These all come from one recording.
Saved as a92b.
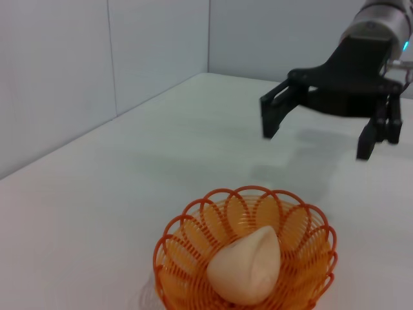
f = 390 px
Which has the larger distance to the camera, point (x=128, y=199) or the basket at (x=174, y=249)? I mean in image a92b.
point (x=128, y=199)
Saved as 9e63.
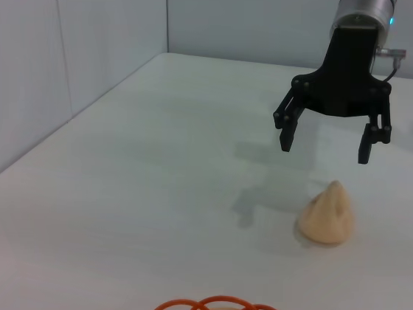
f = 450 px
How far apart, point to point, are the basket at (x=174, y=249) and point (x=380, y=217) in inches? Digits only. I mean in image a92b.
9.9
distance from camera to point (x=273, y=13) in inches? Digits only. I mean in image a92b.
35.9
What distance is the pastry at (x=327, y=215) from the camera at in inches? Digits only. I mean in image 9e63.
18.4
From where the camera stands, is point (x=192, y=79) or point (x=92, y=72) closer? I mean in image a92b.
point (x=92, y=72)
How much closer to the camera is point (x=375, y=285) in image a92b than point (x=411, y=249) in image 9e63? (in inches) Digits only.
4.0
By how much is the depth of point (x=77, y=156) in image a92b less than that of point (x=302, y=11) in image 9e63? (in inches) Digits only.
13.4
